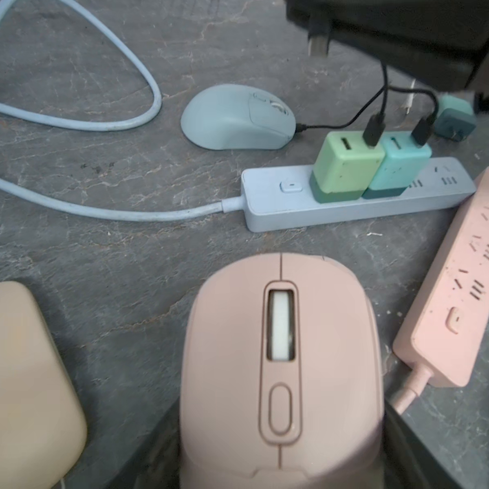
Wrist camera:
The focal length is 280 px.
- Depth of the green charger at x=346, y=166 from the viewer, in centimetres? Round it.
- 19 centimetres from the camera.
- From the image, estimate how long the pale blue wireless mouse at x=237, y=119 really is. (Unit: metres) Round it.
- Looks like 0.11 metres.
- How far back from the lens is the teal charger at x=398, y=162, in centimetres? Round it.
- The teal charger at x=398, y=162 sits about 20 centimetres away.
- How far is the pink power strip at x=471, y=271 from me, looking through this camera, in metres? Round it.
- Close to 0.22 metres.
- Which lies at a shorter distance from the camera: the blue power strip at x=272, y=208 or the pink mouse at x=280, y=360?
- The pink mouse sits closer.
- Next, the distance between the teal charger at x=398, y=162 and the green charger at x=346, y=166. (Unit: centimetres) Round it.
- Just about 4 centimetres.
